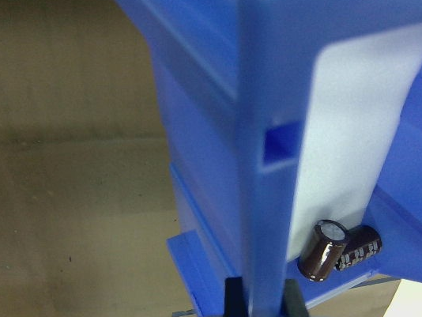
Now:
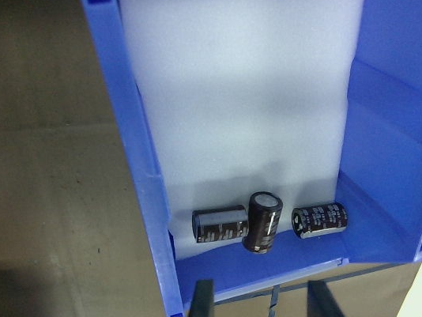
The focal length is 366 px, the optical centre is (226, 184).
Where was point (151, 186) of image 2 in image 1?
moved
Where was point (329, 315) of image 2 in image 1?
on the gripper
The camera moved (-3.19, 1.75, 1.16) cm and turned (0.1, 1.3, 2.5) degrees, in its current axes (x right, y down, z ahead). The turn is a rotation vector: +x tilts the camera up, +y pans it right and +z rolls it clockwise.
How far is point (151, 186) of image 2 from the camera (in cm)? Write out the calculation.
Match in image 1: it moved, so can't triangulate
Depth by eye ≈ 19.8 cm
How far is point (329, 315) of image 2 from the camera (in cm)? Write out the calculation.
Match in image 1: it moves with the camera, so can't triangulate
Depth by eye ≈ 12.3 cm
